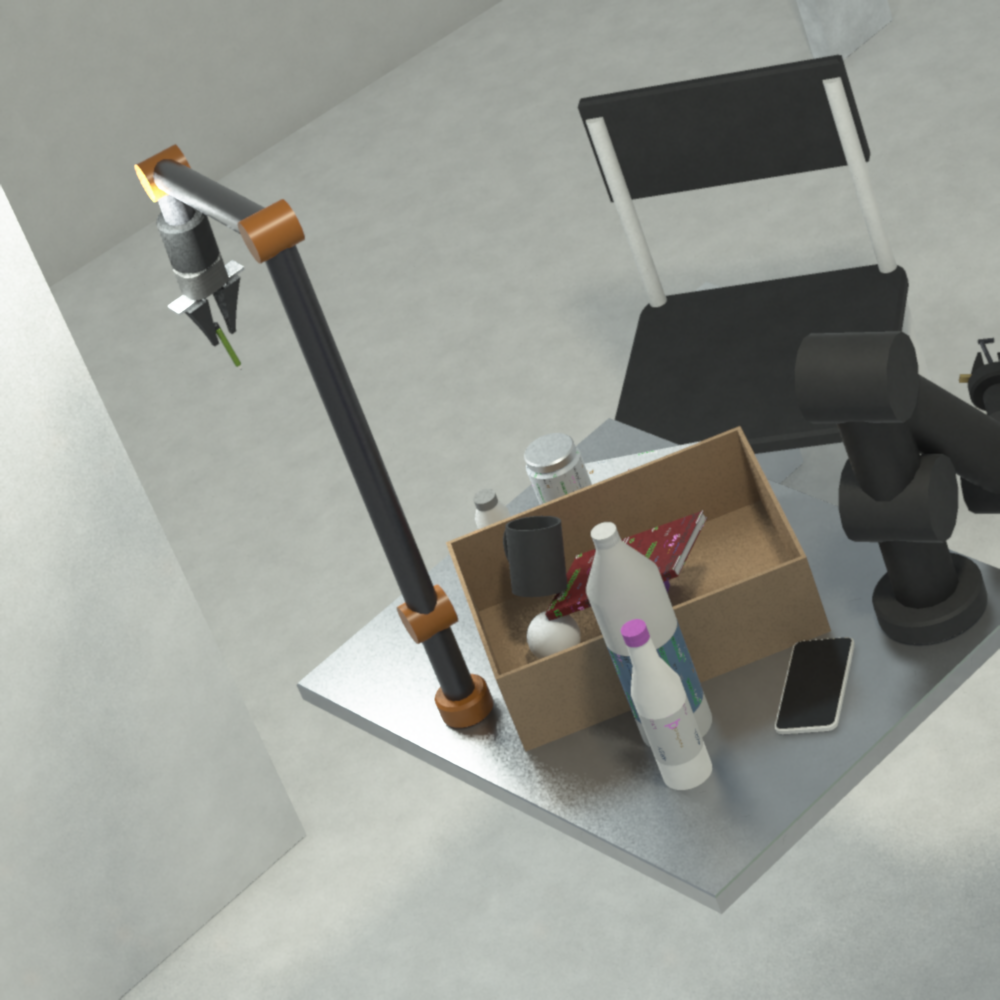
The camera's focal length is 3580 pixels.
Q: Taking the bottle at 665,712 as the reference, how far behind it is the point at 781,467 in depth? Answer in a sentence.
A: The camera's distance to the point at 781,467 is greater than its distance to the bottle at 665,712 by 191 centimetres.
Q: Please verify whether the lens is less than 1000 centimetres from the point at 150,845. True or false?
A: True.
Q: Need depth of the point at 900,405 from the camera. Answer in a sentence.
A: From where the picture was taken, the point at 900,405 is about 407 centimetres away.
